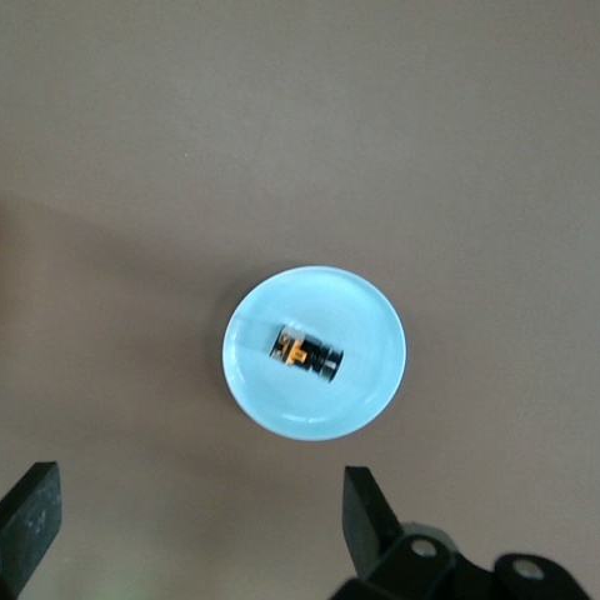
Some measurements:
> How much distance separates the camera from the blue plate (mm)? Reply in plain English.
Estimated at 491 mm.
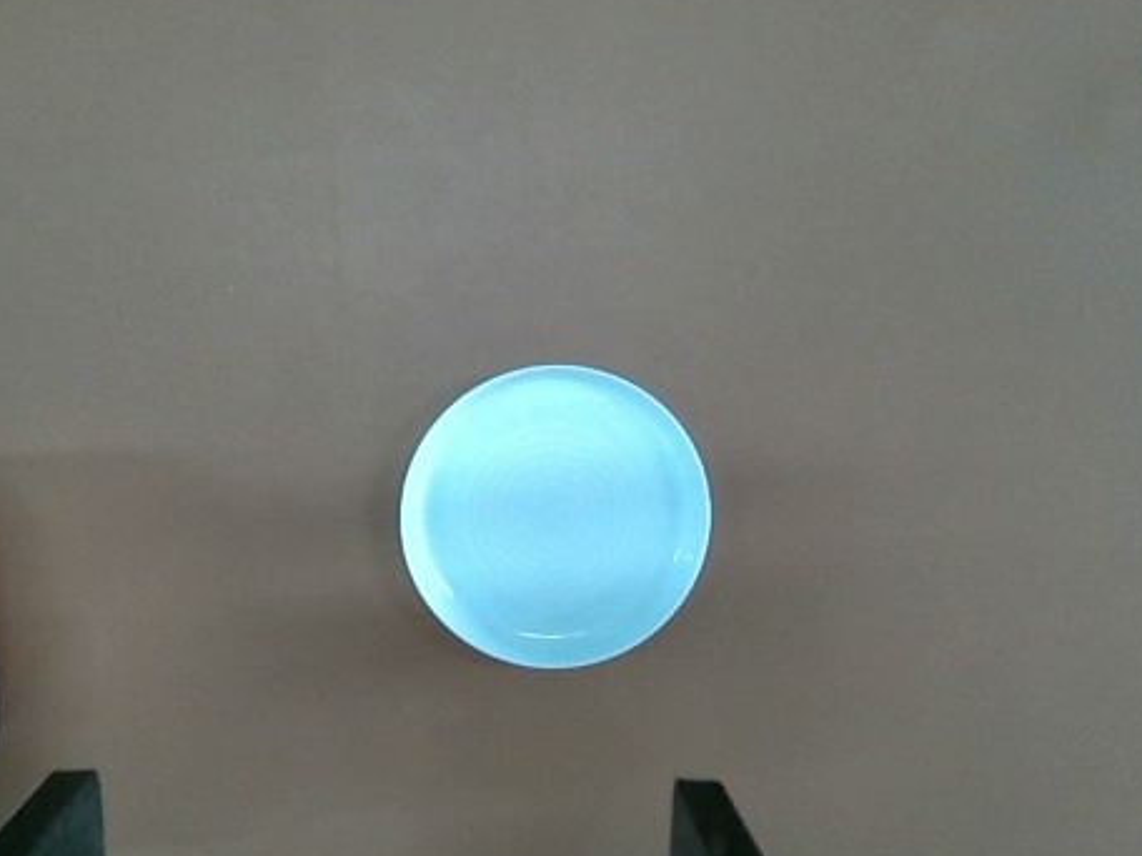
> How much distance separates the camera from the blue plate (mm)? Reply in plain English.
Estimated at 588 mm.
